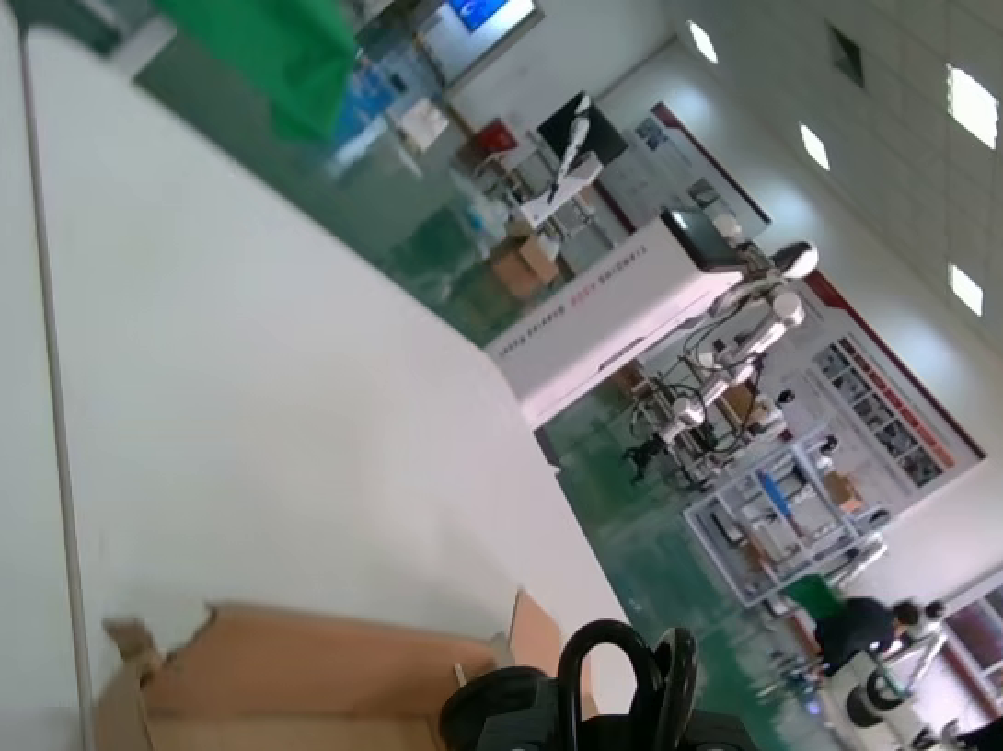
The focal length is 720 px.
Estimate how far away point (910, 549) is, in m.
6.511
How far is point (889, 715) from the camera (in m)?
1.690
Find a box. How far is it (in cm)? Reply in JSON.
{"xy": [521, 265], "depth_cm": 525.3}
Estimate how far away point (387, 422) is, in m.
0.551
